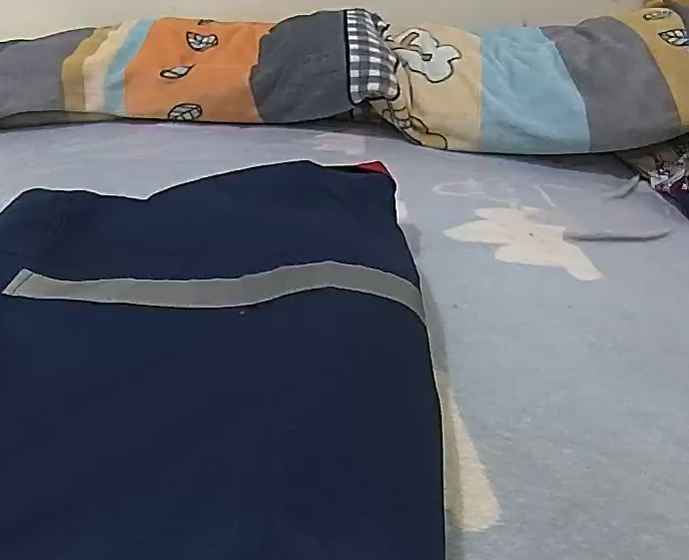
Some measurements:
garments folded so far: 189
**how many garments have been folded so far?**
189 garments have been folded so far.

**How much distance lies between the navy garment at column 171, row 456 and the bed at column 642, row 496, point to point, in centimetres? Answer in JSON.**
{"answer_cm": 22.2}

**depth from camera for the bed at column 642, row 496
I need it in centimetres. Answer in JSON.**
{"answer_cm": 26.5}

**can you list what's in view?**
there's a folded navy cloth item with a grey stripe, a patterned sheet, and a rolled or bunched-up multicoloured blanket along the back.

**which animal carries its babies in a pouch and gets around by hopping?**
that's a kangaroo, though wallabies do it too.

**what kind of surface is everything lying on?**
it's a soft, pale bluish-grey sheet with cream shapes on it, which looks like it's on a bed.

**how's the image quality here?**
it's a bit soft and grainy with fine detail smeared, but the main things are easy to make out.

**What is the true 3D distance from the point at column 127, row 248 to the point at column 363, row 39, in centimetres? Answer in JSON.**
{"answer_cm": 51.7}

**Camera distance of the navy garment at column 171, row 456, in centimetres? Answer in JSON.**
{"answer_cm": 20.5}

